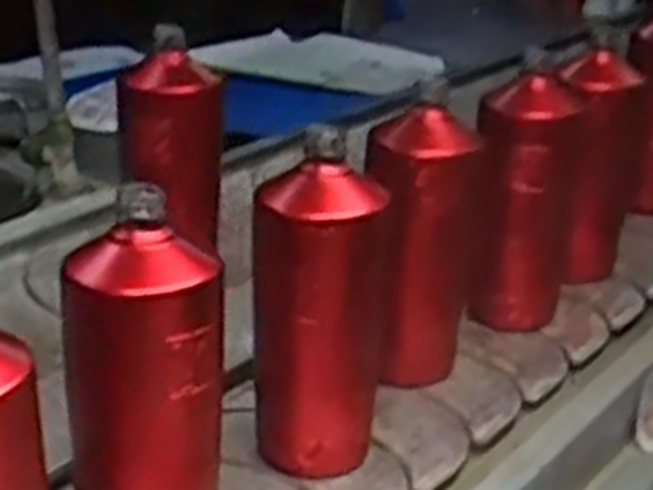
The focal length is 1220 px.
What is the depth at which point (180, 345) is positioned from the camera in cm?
60.0

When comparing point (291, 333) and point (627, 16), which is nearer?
point (291, 333)

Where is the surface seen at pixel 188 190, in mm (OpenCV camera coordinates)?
(-106, -42, 937)

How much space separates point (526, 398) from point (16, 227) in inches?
21.05

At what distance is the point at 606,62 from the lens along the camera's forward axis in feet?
3.334

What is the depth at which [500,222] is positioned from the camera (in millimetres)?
948

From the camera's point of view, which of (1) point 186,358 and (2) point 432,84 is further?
(2) point 432,84

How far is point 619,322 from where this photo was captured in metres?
0.997

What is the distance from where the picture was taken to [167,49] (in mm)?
944

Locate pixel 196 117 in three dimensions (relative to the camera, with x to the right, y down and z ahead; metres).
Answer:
(-0.100, -0.098, 0.939)

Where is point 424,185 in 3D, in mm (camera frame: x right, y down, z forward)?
(67, -41, 839)

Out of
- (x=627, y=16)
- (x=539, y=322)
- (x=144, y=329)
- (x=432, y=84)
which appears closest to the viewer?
(x=144, y=329)

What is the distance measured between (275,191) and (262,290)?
0.213ft

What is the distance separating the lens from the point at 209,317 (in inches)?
24.56

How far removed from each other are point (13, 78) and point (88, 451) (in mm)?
900

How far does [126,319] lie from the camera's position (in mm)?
597

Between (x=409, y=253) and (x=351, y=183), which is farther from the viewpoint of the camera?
(x=409, y=253)

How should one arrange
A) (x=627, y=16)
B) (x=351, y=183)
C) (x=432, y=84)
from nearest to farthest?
(x=351, y=183), (x=432, y=84), (x=627, y=16)

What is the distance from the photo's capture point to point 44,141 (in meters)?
1.260

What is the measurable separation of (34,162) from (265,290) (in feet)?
1.994

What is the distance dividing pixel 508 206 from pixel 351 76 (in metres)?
0.900

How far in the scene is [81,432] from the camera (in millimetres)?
633

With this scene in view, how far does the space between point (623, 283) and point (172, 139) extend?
42.4 centimetres
